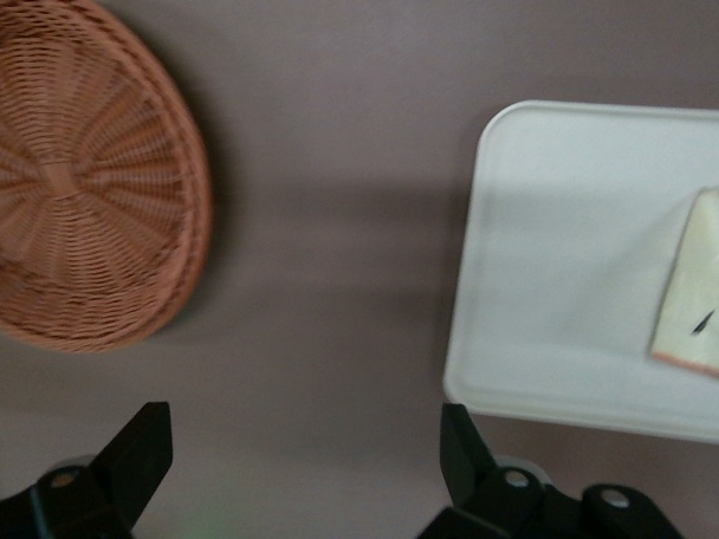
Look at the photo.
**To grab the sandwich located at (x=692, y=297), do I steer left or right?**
The sandwich located at (x=692, y=297)? right.

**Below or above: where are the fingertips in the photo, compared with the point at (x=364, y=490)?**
In the photo, the fingertips are above the point at (x=364, y=490).

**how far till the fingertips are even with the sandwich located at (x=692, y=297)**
Looks like 0.195m.

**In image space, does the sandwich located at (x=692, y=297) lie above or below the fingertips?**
The sandwich located at (x=692, y=297) appears above the fingertips in the image.

